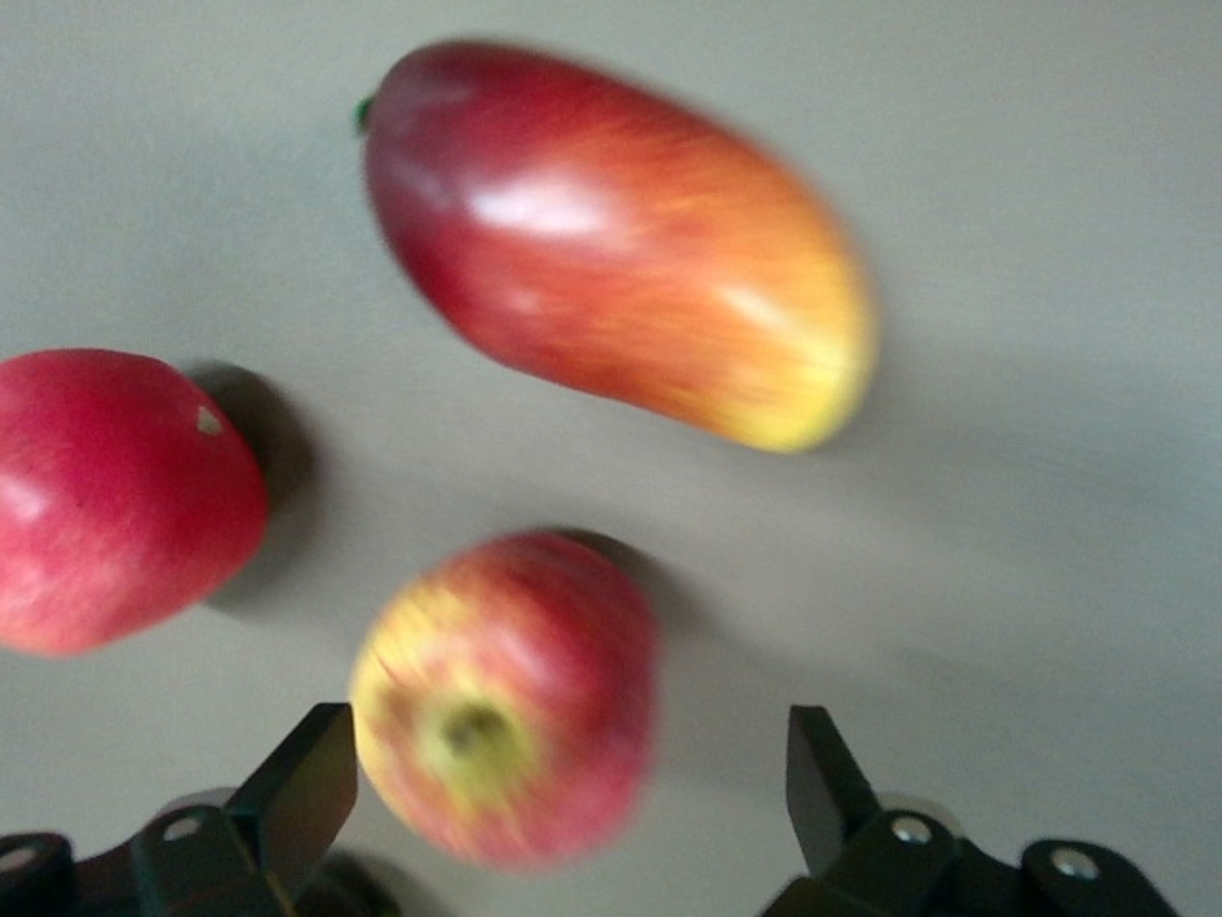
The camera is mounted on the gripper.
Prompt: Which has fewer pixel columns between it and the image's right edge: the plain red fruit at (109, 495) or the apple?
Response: The apple.

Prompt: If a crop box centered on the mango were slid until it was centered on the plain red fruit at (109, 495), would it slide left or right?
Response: Left.

